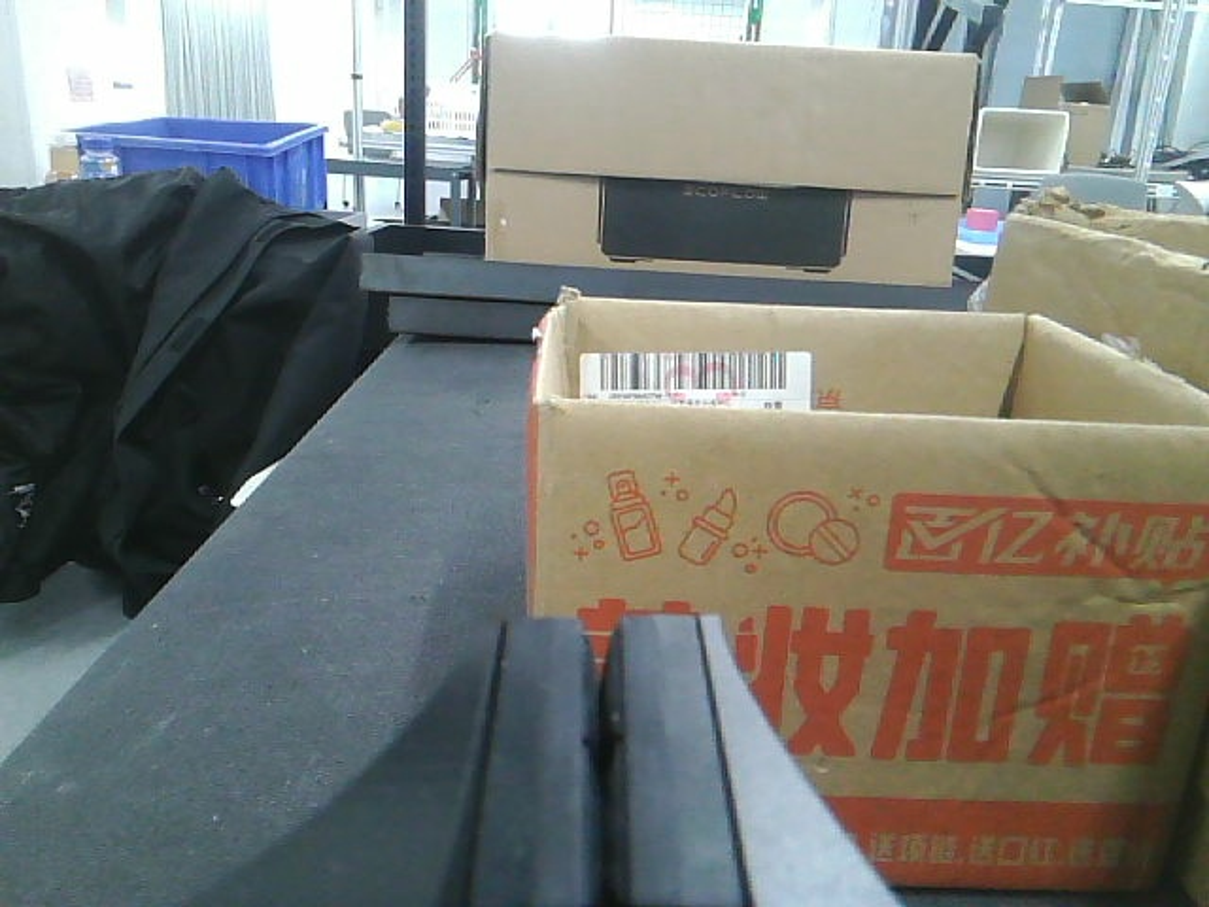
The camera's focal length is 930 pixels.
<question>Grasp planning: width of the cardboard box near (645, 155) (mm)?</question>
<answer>Approximately 212 mm.</answer>
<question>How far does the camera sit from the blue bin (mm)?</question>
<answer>Approximately 1506 mm.</answer>
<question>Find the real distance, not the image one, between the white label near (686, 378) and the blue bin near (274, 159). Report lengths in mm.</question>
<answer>Approximately 1275 mm.</answer>
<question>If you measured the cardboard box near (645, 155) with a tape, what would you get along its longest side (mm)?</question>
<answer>Approximately 465 mm.</answer>
